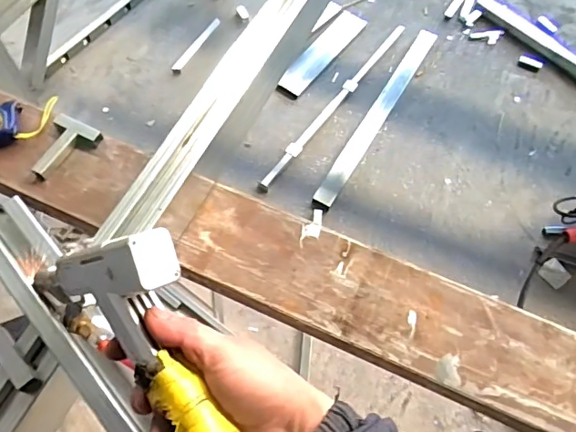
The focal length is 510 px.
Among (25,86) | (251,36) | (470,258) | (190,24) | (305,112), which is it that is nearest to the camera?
(251,36)

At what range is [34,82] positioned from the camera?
1.239m

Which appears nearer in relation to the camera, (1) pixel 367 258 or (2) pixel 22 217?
(2) pixel 22 217

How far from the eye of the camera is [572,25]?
199.0cm

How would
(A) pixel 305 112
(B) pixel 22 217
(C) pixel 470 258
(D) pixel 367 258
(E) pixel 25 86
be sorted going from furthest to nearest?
(A) pixel 305 112 > (C) pixel 470 258 > (E) pixel 25 86 > (D) pixel 367 258 > (B) pixel 22 217

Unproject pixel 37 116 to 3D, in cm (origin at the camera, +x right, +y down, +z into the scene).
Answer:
(-41.9, -16.7, 85.0)

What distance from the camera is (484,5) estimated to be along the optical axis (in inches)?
77.47

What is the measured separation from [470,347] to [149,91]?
1385 millimetres

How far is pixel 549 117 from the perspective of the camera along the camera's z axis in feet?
5.788

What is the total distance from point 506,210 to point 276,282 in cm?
111.0

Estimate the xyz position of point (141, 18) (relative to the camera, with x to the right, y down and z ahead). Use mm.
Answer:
(-534, -720, 1852)

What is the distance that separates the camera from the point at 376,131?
1.668m

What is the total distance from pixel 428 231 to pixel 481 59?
2.513ft

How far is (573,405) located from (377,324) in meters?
0.268

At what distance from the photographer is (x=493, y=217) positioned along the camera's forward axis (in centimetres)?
156.2

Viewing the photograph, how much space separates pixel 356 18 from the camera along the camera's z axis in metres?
1.909

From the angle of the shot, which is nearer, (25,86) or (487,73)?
(25,86)

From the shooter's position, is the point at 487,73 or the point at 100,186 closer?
the point at 100,186

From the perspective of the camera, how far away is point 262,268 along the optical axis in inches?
28.66

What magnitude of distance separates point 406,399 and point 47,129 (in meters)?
1.031

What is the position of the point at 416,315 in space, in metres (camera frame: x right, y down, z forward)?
(0.177, 0.138, 0.702)

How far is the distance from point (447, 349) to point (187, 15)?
1.620 metres

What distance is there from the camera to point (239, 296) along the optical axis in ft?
2.423
